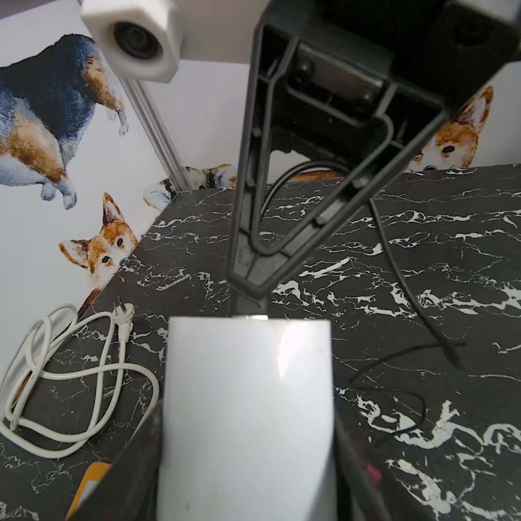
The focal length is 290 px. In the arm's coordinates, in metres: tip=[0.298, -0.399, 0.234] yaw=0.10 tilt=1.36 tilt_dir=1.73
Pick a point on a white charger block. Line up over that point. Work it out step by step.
White charger block: pixel (248, 398)
Going straight down, the gripper lands at: (249, 418)
Offset right in the image: about 0.008 m
Offset up in the image: about -0.009 m, after correcting for the viewing angle (in raw pixels, the point is above the landing spot)
Image right, in the arm's axes = (cos(yaw), sin(yaw)) = (cos(0.10), sin(0.10)) = (0.995, 0.100)
Image up, in the arm's axes = (-sin(yaw), cos(yaw)) = (-0.100, 0.995)
Move = offset right * image right + offset up * image up = 0.008 * (0.995, 0.100) + (-0.009) * (-0.100, 0.995) = (0.009, -0.008) m
New position = tip + move = (0.298, -0.399) + (0.009, -0.008) = (0.307, -0.407) m
Length of the move = sqrt(0.009^2 + (-0.008)^2) = 0.012 m
Lined up to begin with (within 0.02 m)? 0.012 < 0.02, so yes
